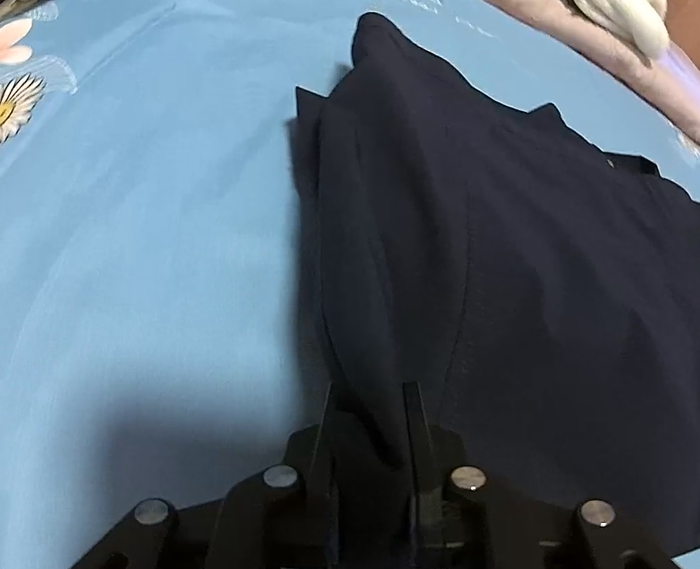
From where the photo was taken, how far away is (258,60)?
261 mm

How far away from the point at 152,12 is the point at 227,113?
156 mm

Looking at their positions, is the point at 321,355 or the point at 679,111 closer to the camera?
the point at 321,355

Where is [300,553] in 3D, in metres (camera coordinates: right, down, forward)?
(-0.010, 0.048, 0.065)

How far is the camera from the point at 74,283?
14.7 cm

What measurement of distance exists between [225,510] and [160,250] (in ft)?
0.419

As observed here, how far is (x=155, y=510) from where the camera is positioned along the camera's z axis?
2.61 inches

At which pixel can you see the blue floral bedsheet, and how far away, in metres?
(117, 171), 0.181 metres

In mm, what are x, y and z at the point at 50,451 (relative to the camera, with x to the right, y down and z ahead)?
(-106, 57, 112)

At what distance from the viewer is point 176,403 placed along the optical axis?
138 millimetres

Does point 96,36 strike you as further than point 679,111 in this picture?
No

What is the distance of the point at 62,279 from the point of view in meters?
0.146

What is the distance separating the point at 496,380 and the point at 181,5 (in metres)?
0.360

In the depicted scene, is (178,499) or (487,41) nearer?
(178,499)

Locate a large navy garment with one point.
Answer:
(551, 267)

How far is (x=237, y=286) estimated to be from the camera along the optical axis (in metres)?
0.169

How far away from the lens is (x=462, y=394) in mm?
148

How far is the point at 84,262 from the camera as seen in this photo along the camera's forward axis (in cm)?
15.3

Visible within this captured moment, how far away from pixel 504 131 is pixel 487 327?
0.513 ft
